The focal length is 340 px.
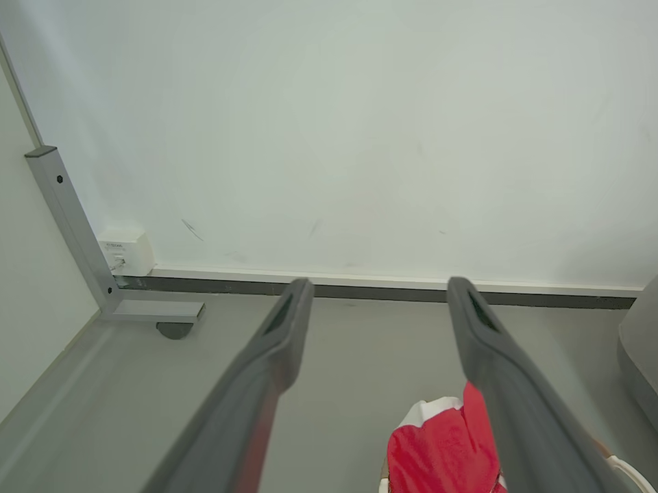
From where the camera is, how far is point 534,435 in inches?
2.07

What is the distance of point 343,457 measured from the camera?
20.08 inches

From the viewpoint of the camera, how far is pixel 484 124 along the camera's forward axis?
584 mm

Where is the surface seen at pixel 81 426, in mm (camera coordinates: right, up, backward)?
(-410, -300, -573)

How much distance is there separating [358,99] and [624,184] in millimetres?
564

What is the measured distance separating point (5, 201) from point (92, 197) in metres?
0.252

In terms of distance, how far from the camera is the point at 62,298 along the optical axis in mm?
600

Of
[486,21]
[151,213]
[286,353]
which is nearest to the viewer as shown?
[286,353]

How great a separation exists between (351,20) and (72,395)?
801mm

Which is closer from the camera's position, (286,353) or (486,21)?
(286,353)

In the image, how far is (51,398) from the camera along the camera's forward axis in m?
0.603

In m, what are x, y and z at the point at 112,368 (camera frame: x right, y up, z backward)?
(-0.415, -0.236, -0.672)

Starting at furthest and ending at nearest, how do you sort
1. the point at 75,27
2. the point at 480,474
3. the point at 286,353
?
the point at 75,27 → the point at 480,474 → the point at 286,353

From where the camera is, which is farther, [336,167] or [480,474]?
[336,167]

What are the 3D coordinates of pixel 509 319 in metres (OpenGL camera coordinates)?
(0.439, -0.177, -0.754)

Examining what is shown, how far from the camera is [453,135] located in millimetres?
601

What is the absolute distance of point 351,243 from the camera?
0.745 meters

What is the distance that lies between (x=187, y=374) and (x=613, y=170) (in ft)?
3.041

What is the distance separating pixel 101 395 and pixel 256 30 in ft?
2.241

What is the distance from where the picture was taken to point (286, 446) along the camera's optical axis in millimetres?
530

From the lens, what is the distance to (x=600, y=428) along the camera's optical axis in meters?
0.512

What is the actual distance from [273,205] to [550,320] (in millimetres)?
706
